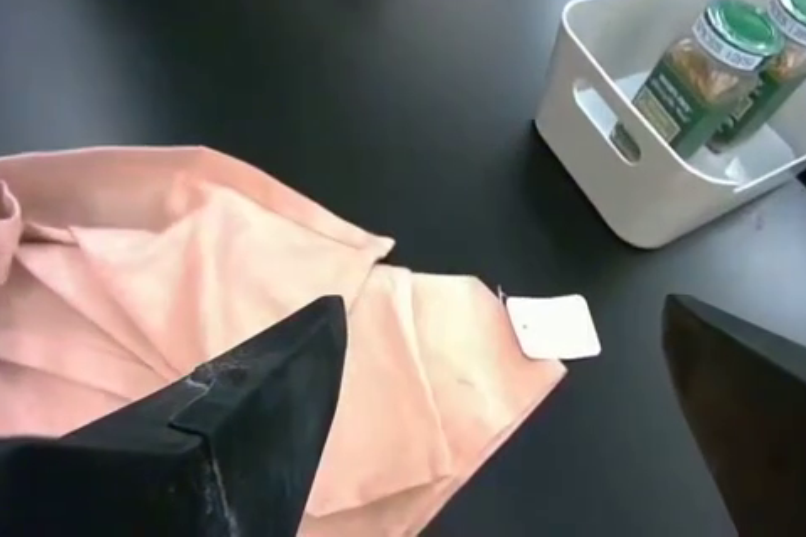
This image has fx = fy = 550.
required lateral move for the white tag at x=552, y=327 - Right.
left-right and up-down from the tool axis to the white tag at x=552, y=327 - Right 3.6 cm, then down 9.5 cm.
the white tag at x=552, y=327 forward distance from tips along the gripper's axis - 15.7 cm.
